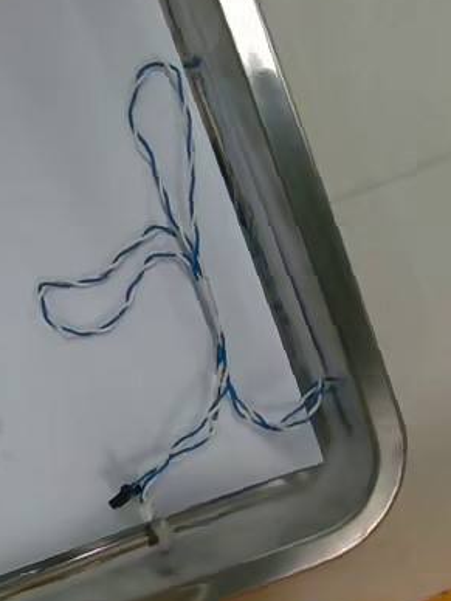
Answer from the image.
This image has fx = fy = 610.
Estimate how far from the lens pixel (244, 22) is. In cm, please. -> Approximately 18.3 cm.
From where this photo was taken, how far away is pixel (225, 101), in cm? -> Roughly 21.1 cm from the viewpoint.
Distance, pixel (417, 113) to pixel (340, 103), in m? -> My estimate is 0.027 m.
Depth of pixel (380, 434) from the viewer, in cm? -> 19.2 cm.
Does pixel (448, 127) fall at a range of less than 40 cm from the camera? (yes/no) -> yes
